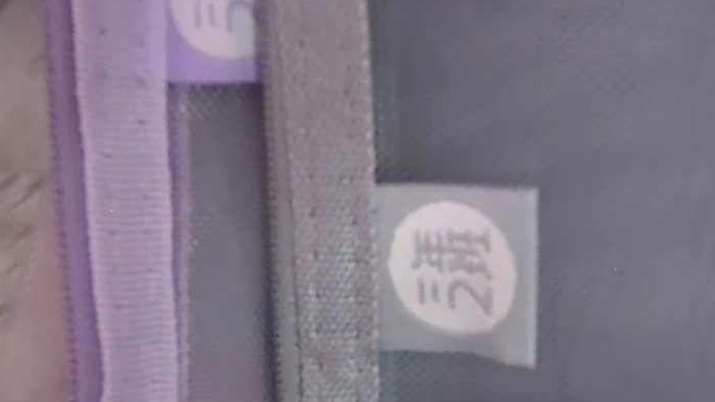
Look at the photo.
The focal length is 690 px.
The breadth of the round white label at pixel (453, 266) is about 1.6 cm.
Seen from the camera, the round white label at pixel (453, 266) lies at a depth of 8.5 cm.
